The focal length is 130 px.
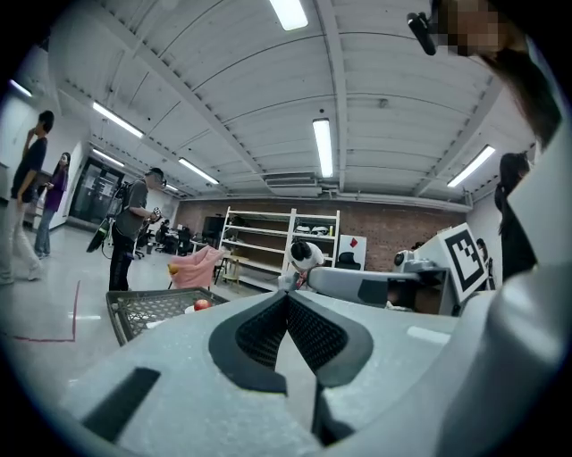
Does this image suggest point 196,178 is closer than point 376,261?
No

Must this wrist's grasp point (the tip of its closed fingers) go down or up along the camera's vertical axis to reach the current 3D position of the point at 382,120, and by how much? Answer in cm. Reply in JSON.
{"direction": "up", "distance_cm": 155.5}

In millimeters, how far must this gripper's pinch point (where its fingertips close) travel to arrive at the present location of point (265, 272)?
3960

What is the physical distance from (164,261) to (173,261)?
8.513ft

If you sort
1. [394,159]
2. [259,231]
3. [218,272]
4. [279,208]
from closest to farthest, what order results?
1. [394,159]
2. [218,272]
3. [259,231]
4. [279,208]

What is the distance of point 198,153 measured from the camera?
9.348ft

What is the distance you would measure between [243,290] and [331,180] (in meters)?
3.414

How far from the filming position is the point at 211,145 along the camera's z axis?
8.400 ft

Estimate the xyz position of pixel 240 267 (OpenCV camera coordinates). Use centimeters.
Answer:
(-143.7, 134.0, 407.5)

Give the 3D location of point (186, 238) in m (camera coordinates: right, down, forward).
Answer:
(-3.424, 0.466, 4.029)

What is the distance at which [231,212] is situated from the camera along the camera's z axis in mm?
3887

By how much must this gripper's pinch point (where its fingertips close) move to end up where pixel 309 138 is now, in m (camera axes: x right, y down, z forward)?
(0.404, -1.574, 2.012)

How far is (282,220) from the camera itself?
147.91 inches

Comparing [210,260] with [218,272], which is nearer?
[210,260]

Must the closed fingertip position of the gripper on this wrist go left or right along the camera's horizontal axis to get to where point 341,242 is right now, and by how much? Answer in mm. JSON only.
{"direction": "right", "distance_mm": 1136}

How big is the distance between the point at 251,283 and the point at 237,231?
5.723ft

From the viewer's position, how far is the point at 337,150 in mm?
2257

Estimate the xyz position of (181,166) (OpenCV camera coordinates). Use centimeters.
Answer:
(-318.3, -180.2, 334.6)

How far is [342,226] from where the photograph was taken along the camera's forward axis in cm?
336.0

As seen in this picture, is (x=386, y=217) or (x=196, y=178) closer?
(x=386, y=217)

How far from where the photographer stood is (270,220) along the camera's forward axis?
408.3cm

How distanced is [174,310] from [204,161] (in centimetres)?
382.8

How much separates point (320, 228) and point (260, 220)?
2.007m

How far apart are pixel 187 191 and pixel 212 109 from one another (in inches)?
191.43

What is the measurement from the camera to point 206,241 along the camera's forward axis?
14.186ft

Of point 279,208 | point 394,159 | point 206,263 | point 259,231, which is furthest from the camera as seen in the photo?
point 279,208

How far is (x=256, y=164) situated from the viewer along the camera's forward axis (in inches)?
122.41
